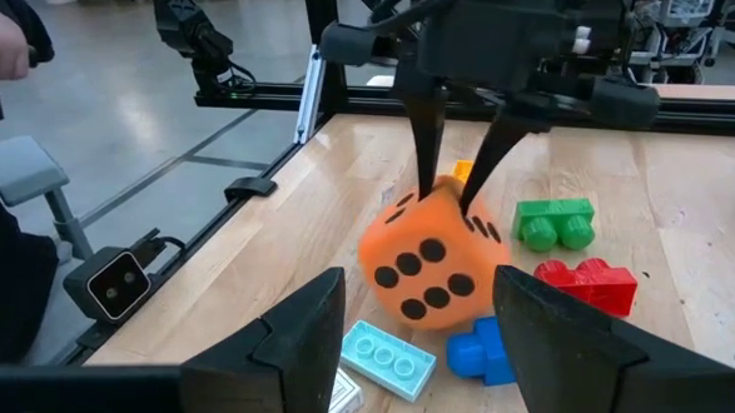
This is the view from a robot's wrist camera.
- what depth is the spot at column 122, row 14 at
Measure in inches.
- around 211.6 in
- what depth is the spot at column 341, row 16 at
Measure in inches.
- around 23.2 in
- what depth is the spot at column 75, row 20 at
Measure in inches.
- around 204.9 in
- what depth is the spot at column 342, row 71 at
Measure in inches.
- around 24.8 in
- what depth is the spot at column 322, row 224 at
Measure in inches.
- around 16.7 in
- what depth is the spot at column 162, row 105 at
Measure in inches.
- around 128.2 in
